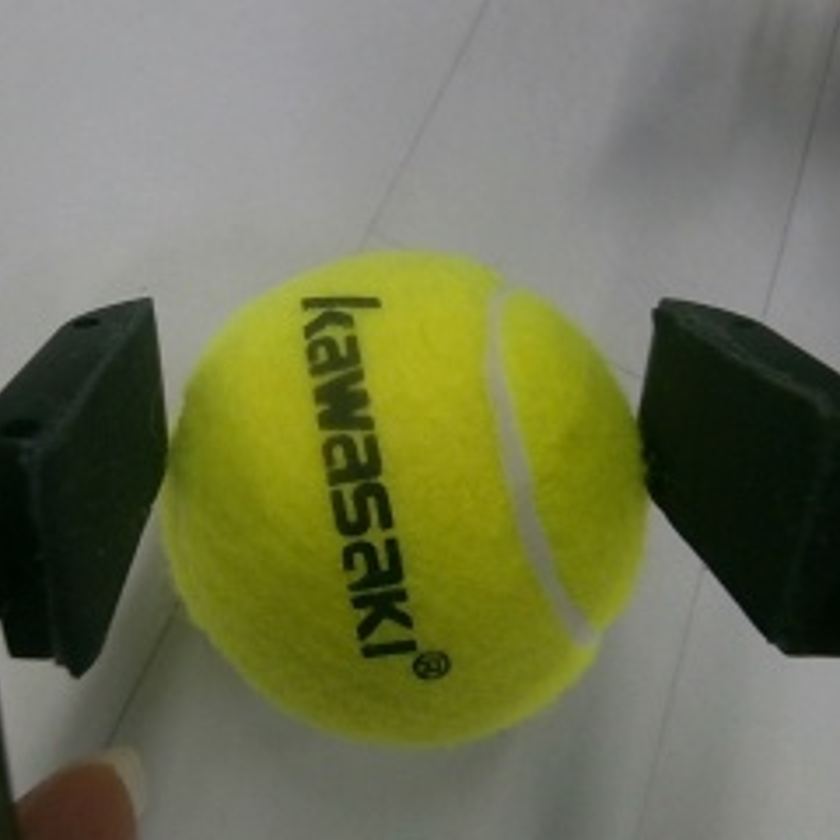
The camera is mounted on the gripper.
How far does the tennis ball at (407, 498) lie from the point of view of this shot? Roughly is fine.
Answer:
around 82 mm
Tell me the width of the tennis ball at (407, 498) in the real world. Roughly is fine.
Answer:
around 60 mm
